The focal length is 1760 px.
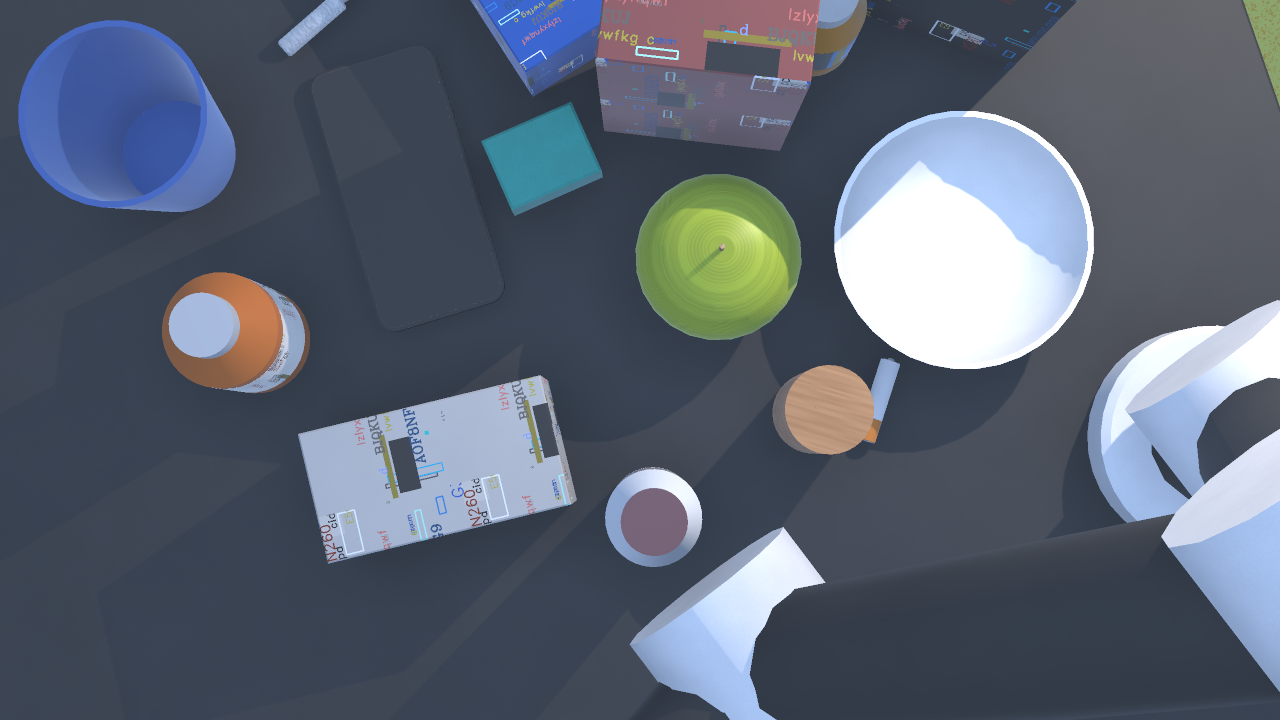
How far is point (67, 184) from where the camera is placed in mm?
830

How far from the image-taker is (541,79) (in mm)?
909

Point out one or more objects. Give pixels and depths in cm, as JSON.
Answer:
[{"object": "box", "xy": [705, 68], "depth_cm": 76.1}, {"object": "battery", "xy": [881, 394], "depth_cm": 91.7}]

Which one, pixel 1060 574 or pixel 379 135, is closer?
pixel 1060 574

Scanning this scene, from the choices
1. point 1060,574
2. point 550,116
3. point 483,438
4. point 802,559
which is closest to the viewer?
point 1060,574

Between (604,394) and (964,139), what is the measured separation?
23.0 cm

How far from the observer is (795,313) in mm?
930

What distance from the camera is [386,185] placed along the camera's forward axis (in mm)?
925

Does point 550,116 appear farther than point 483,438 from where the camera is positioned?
Yes

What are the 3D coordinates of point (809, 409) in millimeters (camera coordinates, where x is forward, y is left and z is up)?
(846, -82, -24)

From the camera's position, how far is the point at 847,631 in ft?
2.328

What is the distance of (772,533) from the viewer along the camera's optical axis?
814 mm

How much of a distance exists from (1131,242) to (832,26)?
0.686ft

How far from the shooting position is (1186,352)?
0.894m

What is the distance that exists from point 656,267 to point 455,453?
0.440ft

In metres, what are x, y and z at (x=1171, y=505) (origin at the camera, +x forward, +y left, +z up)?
(0.890, -0.269, -0.074)

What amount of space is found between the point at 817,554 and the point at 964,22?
28.4 cm

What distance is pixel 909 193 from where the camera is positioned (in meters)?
0.928
